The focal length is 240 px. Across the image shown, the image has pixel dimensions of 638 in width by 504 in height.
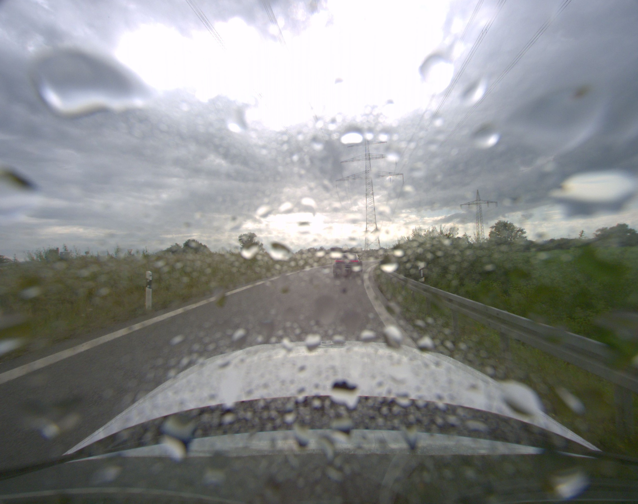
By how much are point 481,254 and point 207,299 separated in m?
13.3

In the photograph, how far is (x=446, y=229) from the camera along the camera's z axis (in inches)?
720

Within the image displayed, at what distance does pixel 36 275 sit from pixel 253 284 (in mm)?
8786

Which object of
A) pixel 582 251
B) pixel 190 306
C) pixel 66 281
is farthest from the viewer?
pixel 66 281

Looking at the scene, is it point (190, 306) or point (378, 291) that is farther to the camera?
point (378, 291)

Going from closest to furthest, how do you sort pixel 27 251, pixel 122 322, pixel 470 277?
pixel 122 322 < pixel 470 277 < pixel 27 251

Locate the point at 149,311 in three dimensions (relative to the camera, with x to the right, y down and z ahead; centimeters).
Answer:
(-470, 164, 645)

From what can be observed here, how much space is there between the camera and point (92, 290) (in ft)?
30.8

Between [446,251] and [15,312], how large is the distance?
18.5 m

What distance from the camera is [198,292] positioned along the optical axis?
969 cm

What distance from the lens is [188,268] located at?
1513 cm

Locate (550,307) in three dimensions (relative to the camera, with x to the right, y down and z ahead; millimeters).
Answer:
(7395, 1848, 7775)

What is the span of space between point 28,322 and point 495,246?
18.1m

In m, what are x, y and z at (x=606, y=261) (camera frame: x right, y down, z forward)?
(63.16, 2.48, 53.33)

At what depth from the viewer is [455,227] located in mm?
16556

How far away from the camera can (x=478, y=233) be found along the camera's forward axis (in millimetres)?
13110

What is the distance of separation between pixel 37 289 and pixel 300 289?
8.85m

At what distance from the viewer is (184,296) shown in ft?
27.3

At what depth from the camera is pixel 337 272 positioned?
14.5 m

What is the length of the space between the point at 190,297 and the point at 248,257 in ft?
58.2

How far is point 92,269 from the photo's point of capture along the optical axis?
10197 millimetres

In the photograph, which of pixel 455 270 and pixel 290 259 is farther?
pixel 290 259
